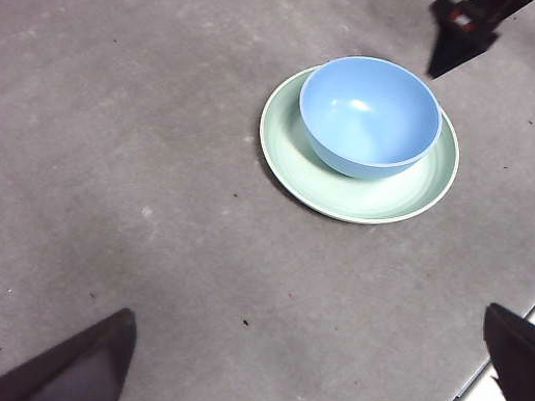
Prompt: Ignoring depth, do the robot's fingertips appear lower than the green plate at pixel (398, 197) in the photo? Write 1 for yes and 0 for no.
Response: 1

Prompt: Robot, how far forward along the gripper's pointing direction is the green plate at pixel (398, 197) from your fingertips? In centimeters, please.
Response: 33

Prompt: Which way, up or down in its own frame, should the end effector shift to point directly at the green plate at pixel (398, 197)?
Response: down

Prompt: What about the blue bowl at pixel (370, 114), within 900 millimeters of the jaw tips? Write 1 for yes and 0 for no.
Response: 1

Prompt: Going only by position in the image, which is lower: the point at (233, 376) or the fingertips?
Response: the point at (233, 376)

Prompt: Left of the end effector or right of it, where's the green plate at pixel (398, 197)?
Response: right

